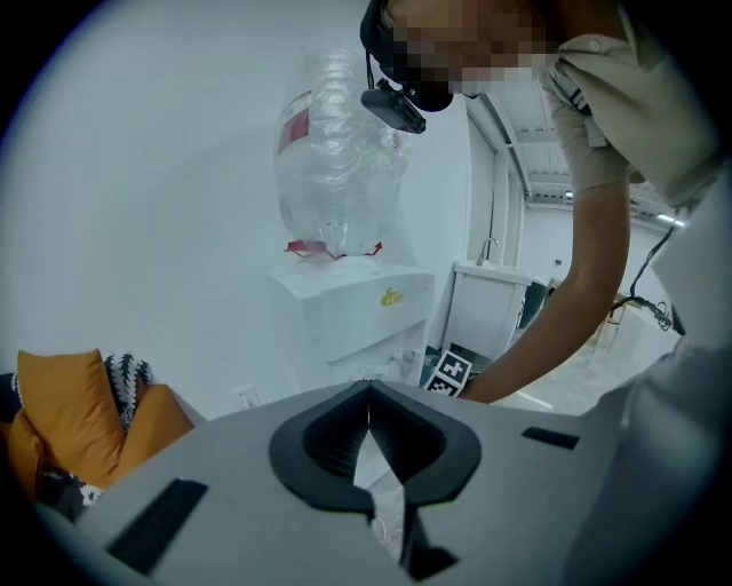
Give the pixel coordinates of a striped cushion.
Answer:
(129, 377)

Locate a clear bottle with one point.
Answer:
(337,161)

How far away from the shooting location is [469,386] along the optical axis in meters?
0.31

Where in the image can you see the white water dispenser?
(349,315)
